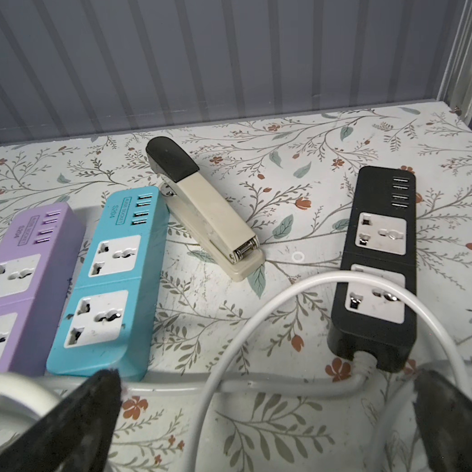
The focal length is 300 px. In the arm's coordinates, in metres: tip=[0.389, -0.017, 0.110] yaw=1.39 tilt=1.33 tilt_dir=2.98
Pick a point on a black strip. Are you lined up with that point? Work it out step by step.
Black strip: pixel (378, 230)
Where the gripper would land if lowered straight down: (284, 471)
Gap right in the image ≈ 0.074 m
Gap up in the image ≈ 0.126 m
Image right, in the arm's axes = (cos(yaw), sin(yaw)) = (cos(1.39), sin(1.39)) = (0.180, 0.984)
Image up, in the arm's axes = (-sin(yaw), cos(yaw)) = (-0.984, 0.180)
Move = gap right * image right + gap up * image up = 0.074 * (0.180, 0.984) + 0.126 * (-0.984, 0.180) = (-0.111, 0.095) m
New position = tip + move = (0.389, -0.017) + (-0.111, 0.095) = (0.278, 0.078) m
Distance to move = sqrt((-0.111)^2 + 0.095^2) = 0.146 m
Lined up (within 0.02 m)? 0.146 >= 0.02, so no
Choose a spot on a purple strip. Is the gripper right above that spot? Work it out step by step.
Purple strip: pixel (3, 295)
Where the gripper would land if lowered straight down: (284, 471)
Gap right in the image ≈ -0.196 m
Gap up in the image ≈ 0.088 m
Image right, in the arm's axes = (cos(yaw), sin(yaw)) = (cos(1.39), sin(1.39)) = (0.180, 0.984)
Image up, in the arm's axes = (-sin(yaw), cos(yaw)) = (-0.984, 0.180)
Move = gap right * image right + gap up * image up = -0.196 * (0.180, 0.984) + 0.088 * (-0.984, 0.180) = (-0.122, -0.177) m
New position = tip + move = (0.389, -0.017) + (-0.122, -0.177) = (0.267, -0.194) m
Distance to move = sqrt((-0.122)^2 + (-0.177)^2) = 0.215 m
Lined up (within 0.02 m)? 0.215 >= 0.02, so no
